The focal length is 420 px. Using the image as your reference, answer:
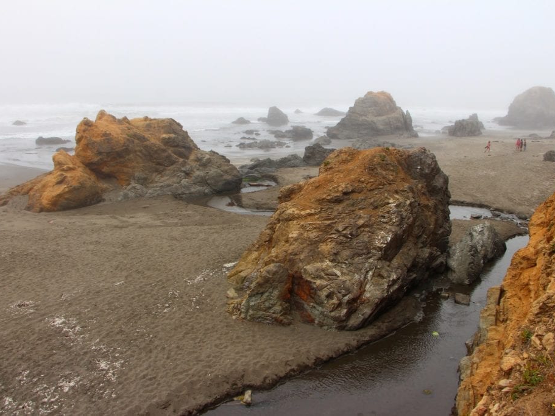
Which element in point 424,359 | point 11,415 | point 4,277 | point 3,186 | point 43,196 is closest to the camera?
point 11,415

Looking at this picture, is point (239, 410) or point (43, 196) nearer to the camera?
point (239, 410)

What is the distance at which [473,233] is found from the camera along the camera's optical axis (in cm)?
1757

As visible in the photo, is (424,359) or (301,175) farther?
(301,175)

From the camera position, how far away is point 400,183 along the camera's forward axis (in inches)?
596

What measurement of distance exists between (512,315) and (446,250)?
8237 millimetres

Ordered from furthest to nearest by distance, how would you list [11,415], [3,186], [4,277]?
[3,186] → [4,277] → [11,415]

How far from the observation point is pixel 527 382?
651 cm

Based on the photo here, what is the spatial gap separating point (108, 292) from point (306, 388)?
7613 mm

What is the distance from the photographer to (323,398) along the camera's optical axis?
1039cm

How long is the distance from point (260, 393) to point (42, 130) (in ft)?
249

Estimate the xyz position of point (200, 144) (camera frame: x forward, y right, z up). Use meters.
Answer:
(58.95, -10.87, 8.98)

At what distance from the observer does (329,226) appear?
13.8 meters

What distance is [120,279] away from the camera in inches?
597

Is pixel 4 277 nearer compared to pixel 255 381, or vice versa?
pixel 255 381

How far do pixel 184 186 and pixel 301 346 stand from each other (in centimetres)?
1894

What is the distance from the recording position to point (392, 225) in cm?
1369

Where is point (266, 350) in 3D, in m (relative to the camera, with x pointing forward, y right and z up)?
(11.74, -0.31, -4.03)

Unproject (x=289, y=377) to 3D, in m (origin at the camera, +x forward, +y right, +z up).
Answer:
(11.07, 0.33, -4.53)

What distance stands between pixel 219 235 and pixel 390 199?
29.7ft

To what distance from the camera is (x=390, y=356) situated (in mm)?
11799

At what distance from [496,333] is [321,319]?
4902 millimetres

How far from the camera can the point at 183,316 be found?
43.2ft
